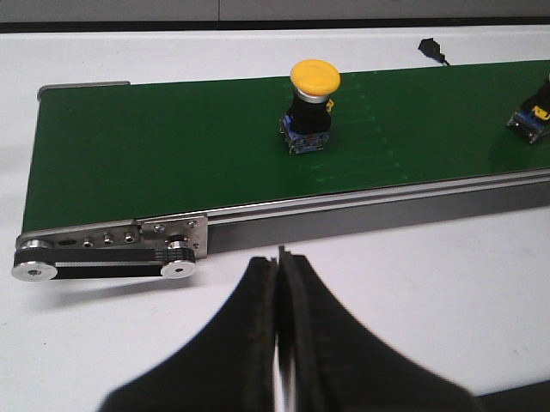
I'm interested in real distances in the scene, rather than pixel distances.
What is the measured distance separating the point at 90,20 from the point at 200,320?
0.417 m

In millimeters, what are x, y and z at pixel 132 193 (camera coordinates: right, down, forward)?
(-110, 5, 324)

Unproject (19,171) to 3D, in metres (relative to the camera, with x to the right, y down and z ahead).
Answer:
(-0.246, -0.015, 0.408)

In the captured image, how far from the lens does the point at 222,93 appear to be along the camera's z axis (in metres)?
0.403

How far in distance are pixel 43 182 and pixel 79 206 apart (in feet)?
0.122

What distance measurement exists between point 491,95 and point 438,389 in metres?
0.447

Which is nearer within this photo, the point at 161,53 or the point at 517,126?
the point at 517,126

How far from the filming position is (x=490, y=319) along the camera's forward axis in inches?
14.49

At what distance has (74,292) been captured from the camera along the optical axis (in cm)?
34.3

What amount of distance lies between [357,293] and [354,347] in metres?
0.310

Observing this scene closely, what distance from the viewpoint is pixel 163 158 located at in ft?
1.144

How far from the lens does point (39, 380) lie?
303mm

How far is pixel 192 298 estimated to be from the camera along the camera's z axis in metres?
0.351

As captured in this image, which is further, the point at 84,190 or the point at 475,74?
the point at 475,74

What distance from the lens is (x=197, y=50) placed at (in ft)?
1.794

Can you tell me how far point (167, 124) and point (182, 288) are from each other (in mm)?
143

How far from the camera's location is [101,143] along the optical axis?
0.351m

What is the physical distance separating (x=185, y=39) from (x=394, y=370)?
1.834 feet

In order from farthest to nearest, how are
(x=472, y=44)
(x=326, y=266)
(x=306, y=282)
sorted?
(x=472, y=44) → (x=326, y=266) → (x=306, y=282)

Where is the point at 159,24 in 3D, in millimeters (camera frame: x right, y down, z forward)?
(-155, -216, 564)

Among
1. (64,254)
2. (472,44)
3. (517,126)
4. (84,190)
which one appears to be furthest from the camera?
(472,44)

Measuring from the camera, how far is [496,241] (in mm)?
418

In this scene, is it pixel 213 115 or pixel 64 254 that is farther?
pixel 213 115
